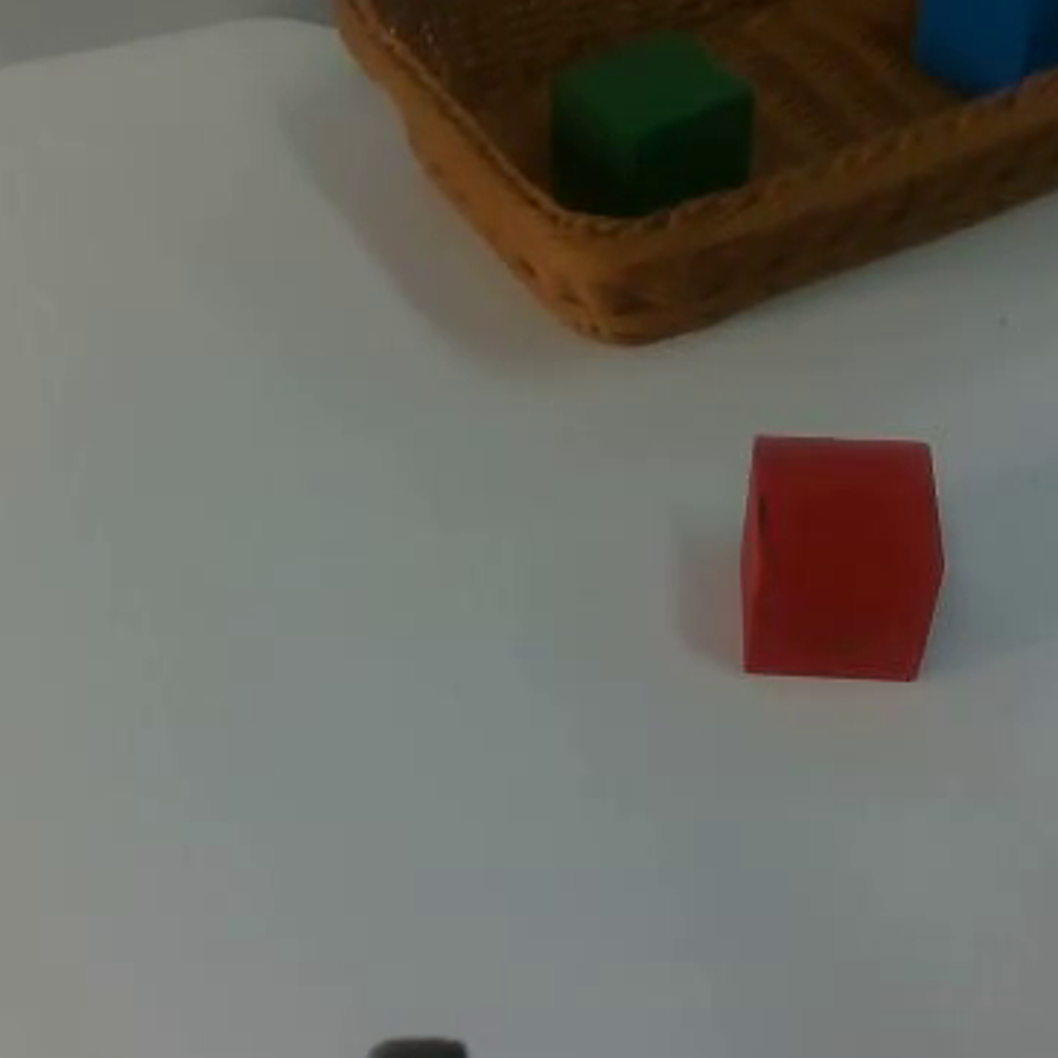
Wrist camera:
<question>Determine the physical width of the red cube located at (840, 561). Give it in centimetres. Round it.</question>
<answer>5 centimetres</answer>
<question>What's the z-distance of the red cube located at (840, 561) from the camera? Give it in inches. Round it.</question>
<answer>19 inches</answer>
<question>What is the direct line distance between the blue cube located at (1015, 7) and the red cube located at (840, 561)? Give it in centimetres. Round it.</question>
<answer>27 centimetres</answer>
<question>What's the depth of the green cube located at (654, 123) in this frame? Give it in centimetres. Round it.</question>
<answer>58 centimetres</answer>
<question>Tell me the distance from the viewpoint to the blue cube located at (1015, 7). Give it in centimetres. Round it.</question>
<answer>63 centimetres</answer>
